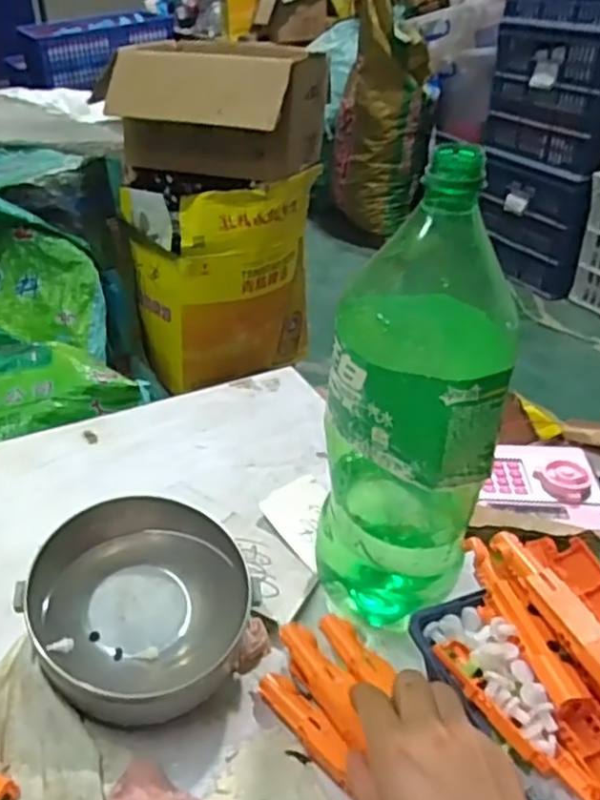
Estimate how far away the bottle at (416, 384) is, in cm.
44.6
